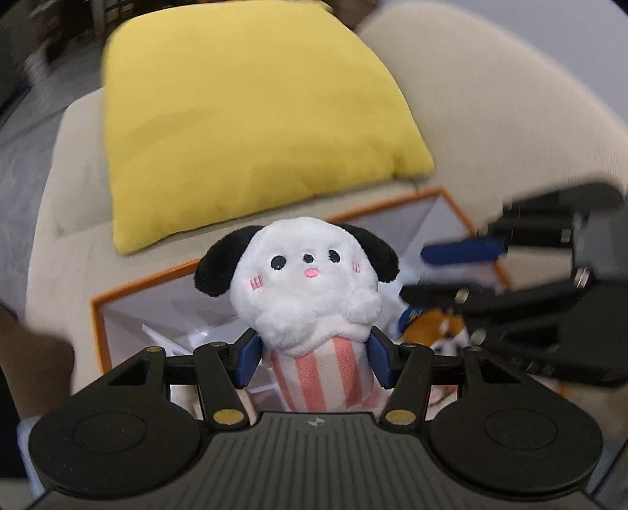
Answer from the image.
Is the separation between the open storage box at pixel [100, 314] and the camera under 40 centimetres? Yes.
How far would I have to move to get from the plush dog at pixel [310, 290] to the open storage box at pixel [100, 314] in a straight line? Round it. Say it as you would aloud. Sixteen centimetres.
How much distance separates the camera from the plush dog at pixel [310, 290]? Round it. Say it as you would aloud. Twelve centimetres.
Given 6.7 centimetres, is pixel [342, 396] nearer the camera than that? No.
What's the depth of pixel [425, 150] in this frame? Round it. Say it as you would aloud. Thirty-seven centimetres.
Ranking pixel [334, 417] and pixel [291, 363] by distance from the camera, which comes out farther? Pixel [291, 363].
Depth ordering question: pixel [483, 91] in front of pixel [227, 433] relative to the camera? No.
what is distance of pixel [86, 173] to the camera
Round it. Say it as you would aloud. Thirty-three centimetres.
